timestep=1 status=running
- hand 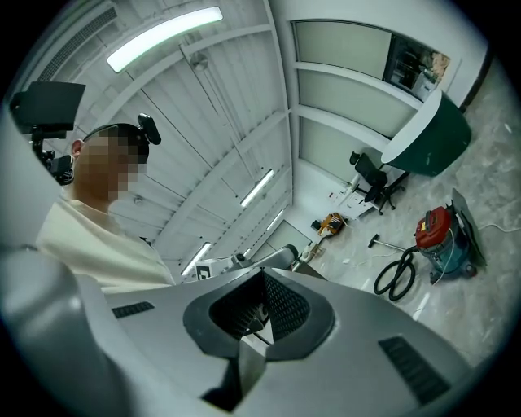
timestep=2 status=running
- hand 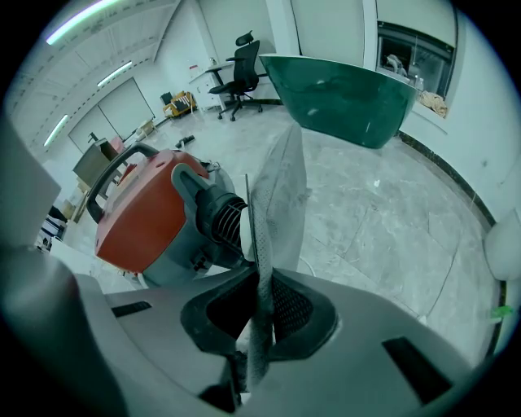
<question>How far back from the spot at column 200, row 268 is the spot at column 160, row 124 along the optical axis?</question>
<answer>10.9 feet</answer>
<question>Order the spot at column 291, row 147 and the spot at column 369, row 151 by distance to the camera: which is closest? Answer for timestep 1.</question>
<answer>the spot at column 369, row 151</answer>
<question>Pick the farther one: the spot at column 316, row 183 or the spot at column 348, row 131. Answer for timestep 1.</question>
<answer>the spot at column 316, row 183</answer>
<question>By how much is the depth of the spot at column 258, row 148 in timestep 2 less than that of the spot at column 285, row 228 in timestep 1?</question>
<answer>14.3 feet</answer>
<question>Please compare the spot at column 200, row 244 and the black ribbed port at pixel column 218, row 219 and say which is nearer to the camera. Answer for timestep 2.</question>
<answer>the black ribbed port at pixel column 218, row 219</answer>
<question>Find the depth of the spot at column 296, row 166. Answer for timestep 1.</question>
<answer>13.0 feet</answer>
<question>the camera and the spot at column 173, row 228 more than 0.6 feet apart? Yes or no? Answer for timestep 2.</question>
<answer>no</answer>
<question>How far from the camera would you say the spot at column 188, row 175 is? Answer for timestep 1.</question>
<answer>5.8 feet</answer>
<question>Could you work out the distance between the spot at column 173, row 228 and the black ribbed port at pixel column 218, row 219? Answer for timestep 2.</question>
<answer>0.2 feet</answer>
